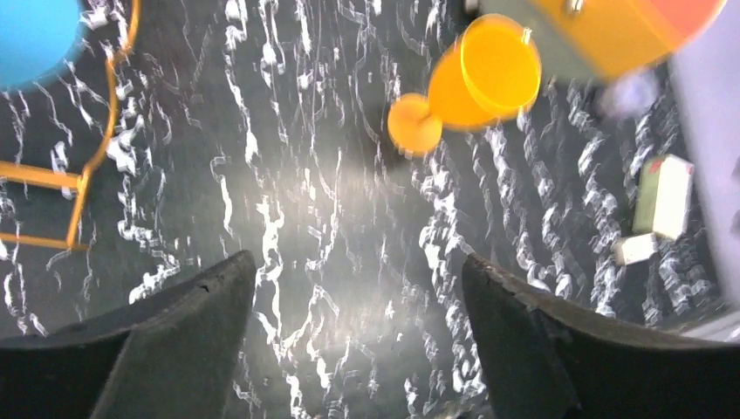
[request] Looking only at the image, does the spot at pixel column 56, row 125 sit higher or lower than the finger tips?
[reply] higher
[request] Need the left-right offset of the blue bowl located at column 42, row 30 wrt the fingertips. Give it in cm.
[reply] 15.7 cm left
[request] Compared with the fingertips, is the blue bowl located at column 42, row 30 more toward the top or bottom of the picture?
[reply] top
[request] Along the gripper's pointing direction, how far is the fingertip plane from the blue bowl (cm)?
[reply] 10.6 cm
